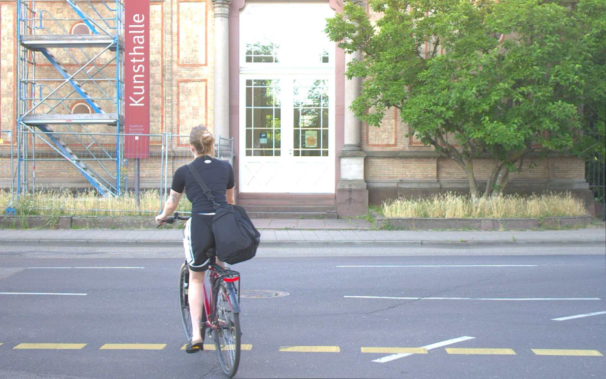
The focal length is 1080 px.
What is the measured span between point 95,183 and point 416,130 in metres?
8.91

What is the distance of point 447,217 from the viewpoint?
2541cm

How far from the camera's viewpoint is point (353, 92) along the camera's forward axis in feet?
97.0

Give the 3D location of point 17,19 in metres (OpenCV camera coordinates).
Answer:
(-7.76, -4.53, 29.65)

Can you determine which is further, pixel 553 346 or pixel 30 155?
pixel 30 155

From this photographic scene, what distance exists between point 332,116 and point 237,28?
3.54 m

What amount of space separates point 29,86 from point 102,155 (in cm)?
310

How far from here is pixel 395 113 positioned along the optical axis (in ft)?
97.1

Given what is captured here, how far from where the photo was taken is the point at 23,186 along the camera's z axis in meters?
29.5

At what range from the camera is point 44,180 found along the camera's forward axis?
29.4 m

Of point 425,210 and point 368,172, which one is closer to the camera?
point 425,210

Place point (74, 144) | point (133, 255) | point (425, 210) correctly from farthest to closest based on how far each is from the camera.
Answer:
point (74, 144) → point (425, 210) → point (133, 255)

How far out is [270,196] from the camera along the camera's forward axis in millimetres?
29666

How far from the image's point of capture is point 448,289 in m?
13.3

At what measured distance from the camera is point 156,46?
26.2 m

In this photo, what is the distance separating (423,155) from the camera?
29.4 meters

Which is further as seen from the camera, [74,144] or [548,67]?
[74,144]

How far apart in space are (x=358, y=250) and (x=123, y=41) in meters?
9.86

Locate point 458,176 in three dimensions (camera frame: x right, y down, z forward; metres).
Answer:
(4.31, -0.25, 29.57)

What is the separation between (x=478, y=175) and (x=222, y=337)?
1936cm

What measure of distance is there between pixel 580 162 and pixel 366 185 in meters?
5.91

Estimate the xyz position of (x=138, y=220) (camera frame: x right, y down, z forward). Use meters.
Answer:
(-3.80, 0.82, 25.32)

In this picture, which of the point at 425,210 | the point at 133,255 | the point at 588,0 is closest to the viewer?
the point at 133,255
